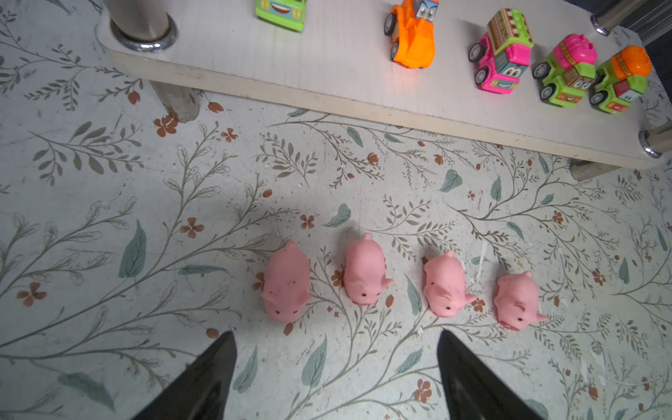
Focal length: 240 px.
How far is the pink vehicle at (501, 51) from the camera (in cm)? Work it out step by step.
Real size ≈ 4.2 cm
Edges: (482, 37), (526, 68)
Apparent size = √((526 − 482)² + (68 − 37)²) = 54 px
Depth = focal length × real size ÷ apparent size = 240 × 4.2 ÷ 54 = 18.7 cm
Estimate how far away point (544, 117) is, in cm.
21.3
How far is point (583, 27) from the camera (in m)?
0.285
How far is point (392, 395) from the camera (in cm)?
17.7
